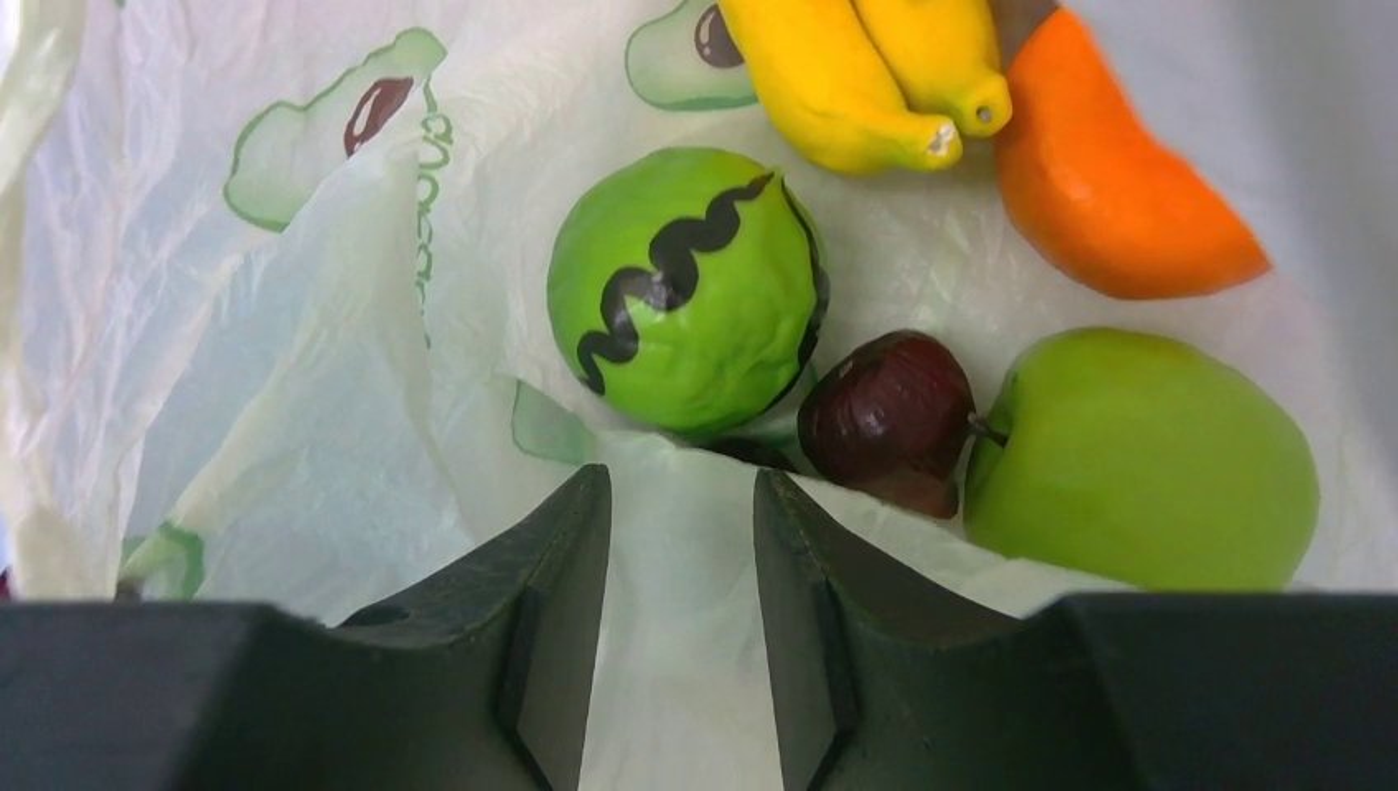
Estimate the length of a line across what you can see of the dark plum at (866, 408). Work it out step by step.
Actual span ~ 4.5 cm
Edges: (810, 393), (968, 435)
Apparent span = sqrt((968 - 810)**2 + (435 - 393)**2) = 163 px
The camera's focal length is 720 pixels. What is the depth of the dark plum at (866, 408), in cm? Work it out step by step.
Depth = focal length * actual span / apparent span = 720 * 4.5 / 163 = 19.9 cm
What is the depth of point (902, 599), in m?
0.079
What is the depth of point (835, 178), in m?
0.234
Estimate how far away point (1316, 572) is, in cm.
21.0
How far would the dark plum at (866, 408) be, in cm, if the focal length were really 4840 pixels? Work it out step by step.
Depth = focal length * actual span / apparent span = 4840 * 4.5 / 163 = 133.6 cm
